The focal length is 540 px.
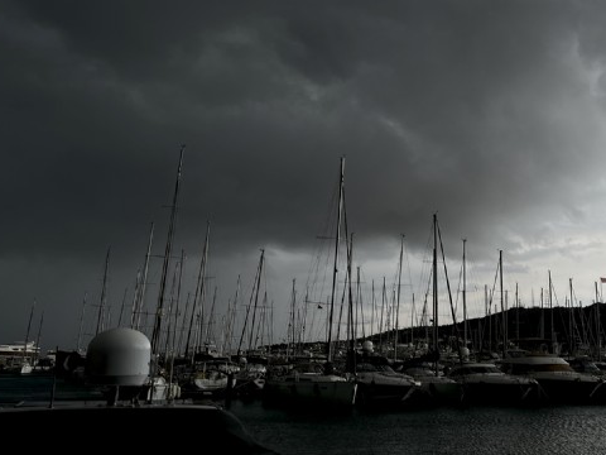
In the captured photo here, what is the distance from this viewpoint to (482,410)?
45.0 m

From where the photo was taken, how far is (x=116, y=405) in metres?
20.0

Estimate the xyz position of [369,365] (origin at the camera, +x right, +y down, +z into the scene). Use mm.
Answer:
(7044, 14643, 56548)

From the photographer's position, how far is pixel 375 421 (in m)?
38.1

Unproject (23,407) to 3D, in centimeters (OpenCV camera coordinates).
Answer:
(-1003, 649, 2012)

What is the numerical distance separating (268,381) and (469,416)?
1989 centimetres

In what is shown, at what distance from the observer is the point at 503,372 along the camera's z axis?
2247 inches

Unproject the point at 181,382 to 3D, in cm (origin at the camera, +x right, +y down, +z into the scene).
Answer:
(-1307, 1674, 5919)

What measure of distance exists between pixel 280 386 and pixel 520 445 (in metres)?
24.8

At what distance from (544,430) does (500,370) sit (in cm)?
2237

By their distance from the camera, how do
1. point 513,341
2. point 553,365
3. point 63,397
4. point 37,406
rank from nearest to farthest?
point 37,406 < point 553,365 < point 63,397 < point 513,341

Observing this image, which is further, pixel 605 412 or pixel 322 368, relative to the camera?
pixel 322 368

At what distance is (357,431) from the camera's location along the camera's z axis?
111 feet

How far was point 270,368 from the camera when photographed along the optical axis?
71.4 m

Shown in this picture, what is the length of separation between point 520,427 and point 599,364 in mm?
44990

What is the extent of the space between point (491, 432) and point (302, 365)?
30197mm

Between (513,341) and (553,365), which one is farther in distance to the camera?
(513,341)

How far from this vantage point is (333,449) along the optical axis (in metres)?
28.1

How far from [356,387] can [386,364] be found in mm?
16970

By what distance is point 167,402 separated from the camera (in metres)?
21.6

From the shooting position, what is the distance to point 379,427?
1389 inches

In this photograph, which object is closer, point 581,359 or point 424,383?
point 424,383

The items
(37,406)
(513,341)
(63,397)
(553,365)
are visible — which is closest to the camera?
(37,406)
